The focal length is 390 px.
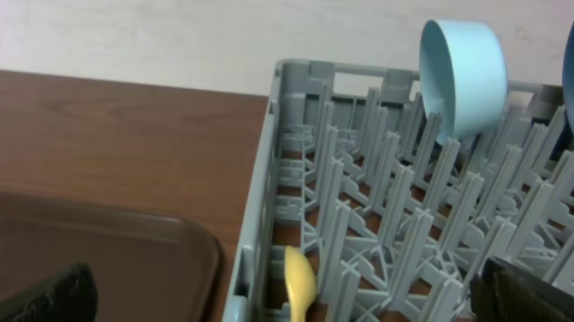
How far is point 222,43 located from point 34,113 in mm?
268

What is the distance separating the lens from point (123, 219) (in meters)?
0.341

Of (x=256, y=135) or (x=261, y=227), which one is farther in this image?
(x=256, y=135)

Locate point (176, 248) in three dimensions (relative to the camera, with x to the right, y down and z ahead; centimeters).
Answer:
(-9.2, 7.3, 32.5)

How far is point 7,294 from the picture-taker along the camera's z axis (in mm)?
271

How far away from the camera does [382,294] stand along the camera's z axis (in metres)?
0.286

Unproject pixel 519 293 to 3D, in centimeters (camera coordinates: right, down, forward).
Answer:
(4.7, 2.7, 8.1)

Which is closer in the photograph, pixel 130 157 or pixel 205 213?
pixel 205 213

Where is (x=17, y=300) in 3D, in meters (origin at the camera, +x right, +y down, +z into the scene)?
(-0.050, 0.026, 0.071)

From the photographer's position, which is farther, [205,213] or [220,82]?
[220,82]

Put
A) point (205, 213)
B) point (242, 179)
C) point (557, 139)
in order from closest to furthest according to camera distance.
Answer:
point (205, 213), point (242, 179), point (557, 139)

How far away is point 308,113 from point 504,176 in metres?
0.232

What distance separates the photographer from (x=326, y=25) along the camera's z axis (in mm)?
550

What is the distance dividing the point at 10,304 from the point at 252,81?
0.549 metres

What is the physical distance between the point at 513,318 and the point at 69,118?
0.534 meters

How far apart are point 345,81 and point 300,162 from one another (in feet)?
0.493

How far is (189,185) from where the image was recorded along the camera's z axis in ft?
1.316

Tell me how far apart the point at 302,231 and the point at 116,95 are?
15.00 inches

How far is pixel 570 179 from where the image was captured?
0.378 meters

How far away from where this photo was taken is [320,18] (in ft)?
1.789

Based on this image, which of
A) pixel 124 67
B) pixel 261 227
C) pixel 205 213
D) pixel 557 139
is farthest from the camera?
pixel 124 67

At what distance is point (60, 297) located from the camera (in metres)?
0.080

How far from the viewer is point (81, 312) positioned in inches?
3.49
